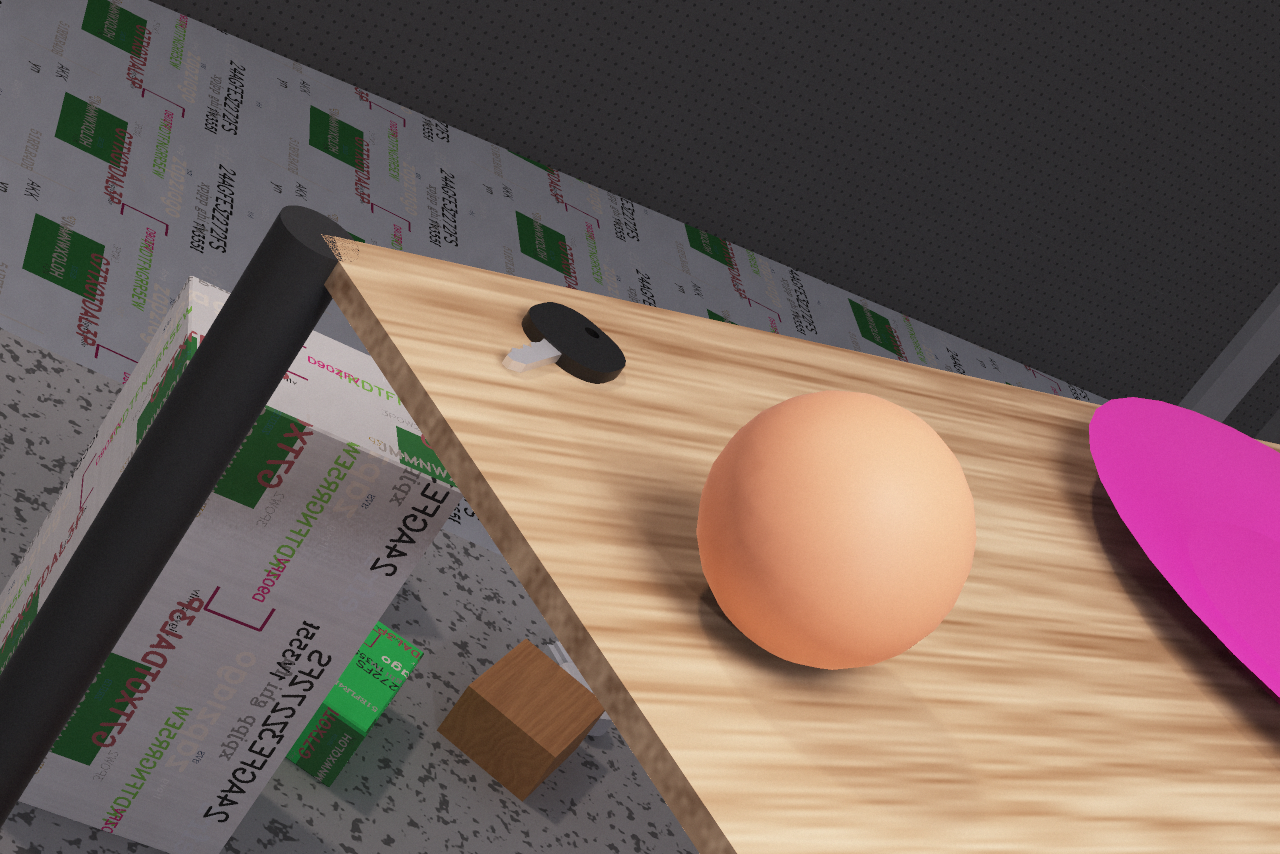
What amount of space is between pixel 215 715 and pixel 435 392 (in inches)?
12.48

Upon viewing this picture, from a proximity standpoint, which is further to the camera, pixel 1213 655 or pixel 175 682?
pixel 175 682

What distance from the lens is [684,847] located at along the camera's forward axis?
1001mm

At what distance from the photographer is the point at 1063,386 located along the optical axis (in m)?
4.759

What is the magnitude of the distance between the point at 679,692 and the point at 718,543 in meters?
0.032

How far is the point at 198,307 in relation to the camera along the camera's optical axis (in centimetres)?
75.0

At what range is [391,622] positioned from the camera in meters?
1.010

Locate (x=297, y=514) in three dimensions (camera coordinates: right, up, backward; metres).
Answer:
(-0.107, -0.027, -0.748)

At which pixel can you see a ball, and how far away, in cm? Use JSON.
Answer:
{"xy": [836, 529], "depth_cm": 46.0}

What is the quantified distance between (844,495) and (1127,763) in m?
0.132

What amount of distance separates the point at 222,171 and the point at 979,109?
5.045 feet

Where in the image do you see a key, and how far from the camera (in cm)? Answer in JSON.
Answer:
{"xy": [566, 345], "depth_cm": 55.0}

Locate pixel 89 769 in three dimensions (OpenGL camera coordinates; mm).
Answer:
(-182, -113, -791)

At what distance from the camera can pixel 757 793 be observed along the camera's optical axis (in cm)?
44.7

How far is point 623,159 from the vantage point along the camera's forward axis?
4.144 m

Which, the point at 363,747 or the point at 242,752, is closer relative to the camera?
the point at 242,752

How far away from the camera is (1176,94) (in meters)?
4.419

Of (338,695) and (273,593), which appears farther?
(338,695)

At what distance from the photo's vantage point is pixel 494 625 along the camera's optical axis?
3.463 feet
